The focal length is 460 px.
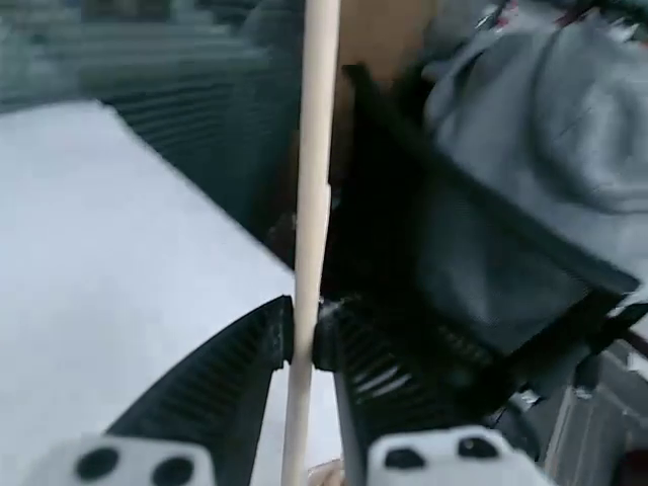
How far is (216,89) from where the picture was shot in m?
0.945

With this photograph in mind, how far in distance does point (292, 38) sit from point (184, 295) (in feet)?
2.404

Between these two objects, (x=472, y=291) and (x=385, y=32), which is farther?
(x=385, y=32)

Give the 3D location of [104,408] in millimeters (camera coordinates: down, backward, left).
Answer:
(138, -383, 192)

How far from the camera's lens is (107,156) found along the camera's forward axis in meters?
0.626

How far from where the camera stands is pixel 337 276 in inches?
34.70

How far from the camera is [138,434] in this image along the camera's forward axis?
80 mm

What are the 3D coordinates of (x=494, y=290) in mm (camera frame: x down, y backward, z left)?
(69, -670, -235)

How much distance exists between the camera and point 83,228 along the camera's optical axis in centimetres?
51.8

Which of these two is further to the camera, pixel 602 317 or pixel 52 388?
pixel 602 317

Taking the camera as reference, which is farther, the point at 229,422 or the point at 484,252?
the point at 484,252

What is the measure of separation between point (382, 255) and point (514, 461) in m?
0.729

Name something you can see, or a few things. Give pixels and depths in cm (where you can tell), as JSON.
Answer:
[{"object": "basket", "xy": [192, 132], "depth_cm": 96.0}, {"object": "wooden chopstick", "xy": [316, 152]}]

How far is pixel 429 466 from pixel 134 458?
4.7 centimetres

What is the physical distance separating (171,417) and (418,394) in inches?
1.91

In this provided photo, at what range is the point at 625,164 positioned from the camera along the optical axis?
607 millimetres

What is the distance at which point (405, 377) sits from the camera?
10.1 centimetres

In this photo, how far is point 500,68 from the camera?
730 millimetres
